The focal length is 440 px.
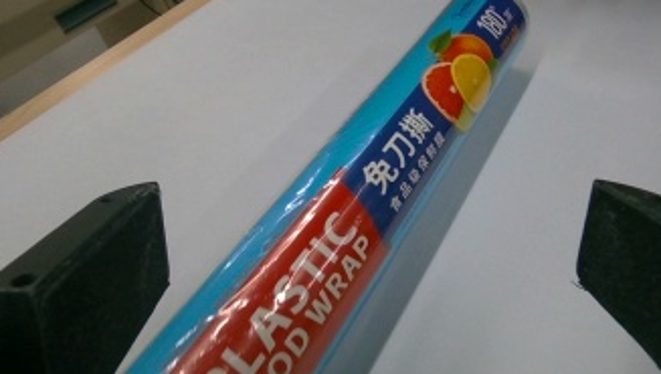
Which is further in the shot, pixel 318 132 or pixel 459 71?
pixel 318 132

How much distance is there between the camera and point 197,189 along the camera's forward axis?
11.23 inches

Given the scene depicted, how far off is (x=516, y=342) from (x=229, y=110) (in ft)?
0.839

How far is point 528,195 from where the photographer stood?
0.225 meters

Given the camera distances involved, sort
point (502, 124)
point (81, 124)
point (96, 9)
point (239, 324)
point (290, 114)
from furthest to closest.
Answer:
1. point (96, 9)
2. point (81, 124)
3. point (290, 114)
4. point (502, 124)
5. point (239, 324)

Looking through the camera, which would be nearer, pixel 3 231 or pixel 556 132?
pixel 556 132

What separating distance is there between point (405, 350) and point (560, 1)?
311mm

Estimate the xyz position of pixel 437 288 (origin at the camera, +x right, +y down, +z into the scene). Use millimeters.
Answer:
(48, 46, 200)

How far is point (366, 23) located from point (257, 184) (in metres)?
0.204

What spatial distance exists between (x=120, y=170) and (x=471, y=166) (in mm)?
243

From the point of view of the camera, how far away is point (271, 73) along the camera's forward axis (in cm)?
36.6

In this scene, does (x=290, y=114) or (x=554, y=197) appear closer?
(x=554, y=197)

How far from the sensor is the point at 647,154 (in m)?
0.225

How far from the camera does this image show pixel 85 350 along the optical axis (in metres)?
0.068

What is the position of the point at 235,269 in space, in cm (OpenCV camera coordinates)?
(-3.4, 2.9, 15.6)

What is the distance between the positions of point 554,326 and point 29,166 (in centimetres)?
38.1

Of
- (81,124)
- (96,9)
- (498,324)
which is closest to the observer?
(498,324)

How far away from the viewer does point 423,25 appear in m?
0.367

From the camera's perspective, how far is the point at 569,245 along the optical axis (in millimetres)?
201

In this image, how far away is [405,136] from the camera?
19.6cm

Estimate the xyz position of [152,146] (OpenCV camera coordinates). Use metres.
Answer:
(-0.135, -0.031, 0.329)

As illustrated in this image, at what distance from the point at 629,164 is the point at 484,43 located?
97mm

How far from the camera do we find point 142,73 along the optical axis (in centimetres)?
42.1
